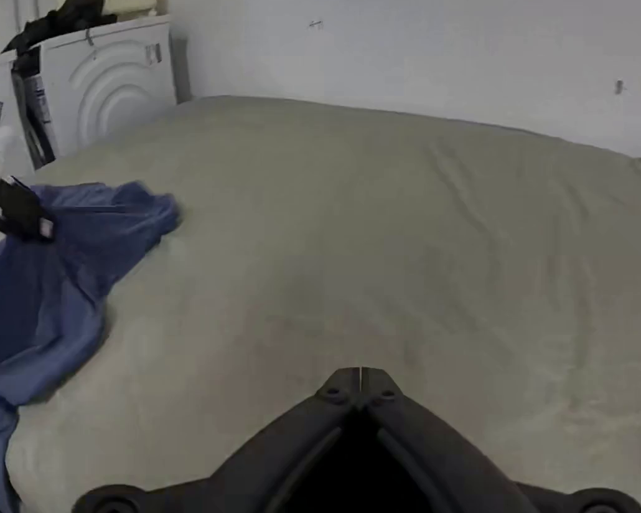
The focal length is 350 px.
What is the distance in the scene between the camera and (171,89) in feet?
4.040

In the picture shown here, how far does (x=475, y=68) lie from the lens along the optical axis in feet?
2.830

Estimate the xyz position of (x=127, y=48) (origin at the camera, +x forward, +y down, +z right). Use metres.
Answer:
(0.978, -0.687, -0.696)

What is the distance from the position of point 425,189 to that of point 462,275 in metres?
0.209

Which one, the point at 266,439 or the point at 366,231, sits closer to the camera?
the point at 266,439

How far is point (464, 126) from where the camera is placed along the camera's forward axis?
2.734 feet

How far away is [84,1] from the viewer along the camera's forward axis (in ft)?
2.601

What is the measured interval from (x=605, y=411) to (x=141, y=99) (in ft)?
4.782

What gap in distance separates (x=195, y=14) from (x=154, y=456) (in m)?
1.496

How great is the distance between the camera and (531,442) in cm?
22.1

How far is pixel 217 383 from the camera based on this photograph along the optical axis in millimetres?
290

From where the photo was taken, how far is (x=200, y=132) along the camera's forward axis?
33.25 inches

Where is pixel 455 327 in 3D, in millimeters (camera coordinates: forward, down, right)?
(320, 71, 128)

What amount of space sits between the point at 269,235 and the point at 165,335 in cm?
19.1

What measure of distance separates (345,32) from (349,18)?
4.6cm

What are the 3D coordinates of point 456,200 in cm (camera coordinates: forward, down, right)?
(51.0, -8.5, 20.8)

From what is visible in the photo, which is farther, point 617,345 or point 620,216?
point 620,216

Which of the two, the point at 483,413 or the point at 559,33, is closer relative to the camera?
the point at 483,413

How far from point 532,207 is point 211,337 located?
48.8 centimetres

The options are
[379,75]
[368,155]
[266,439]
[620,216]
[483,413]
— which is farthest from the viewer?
[379,75]

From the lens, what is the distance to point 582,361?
0.266 m

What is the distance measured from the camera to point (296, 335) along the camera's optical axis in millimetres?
329

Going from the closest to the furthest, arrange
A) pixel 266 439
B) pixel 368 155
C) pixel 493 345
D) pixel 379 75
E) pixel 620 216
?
pixel 266 439 < pixel 493 345 < pixel 620 216 < pixel 368 155 < pixel 379 75
